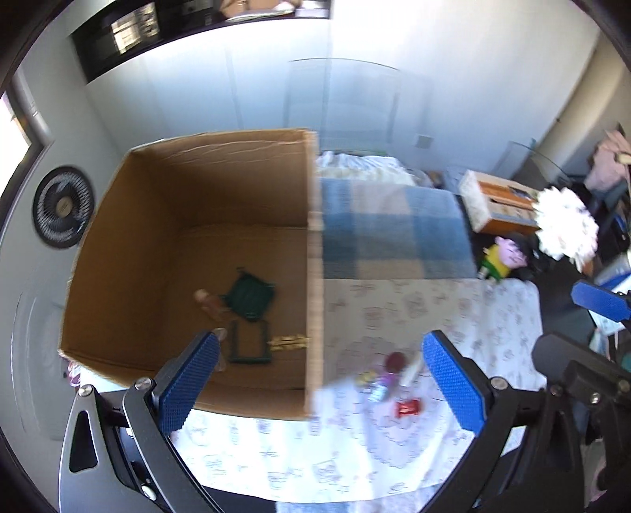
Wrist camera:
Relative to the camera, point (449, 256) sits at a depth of 44.1 cm.
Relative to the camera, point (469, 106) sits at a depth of 90.5 cm.
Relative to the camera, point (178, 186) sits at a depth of 33.2 cm.
